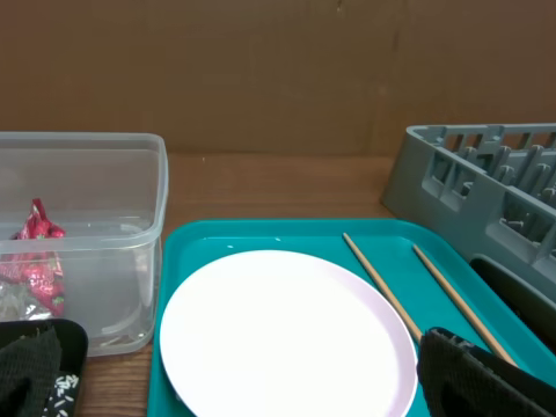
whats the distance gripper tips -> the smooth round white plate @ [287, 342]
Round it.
I'd put it at 8 inches.
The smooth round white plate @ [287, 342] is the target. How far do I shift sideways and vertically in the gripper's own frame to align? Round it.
Move the gripper 1 inch right and 6 inches down.
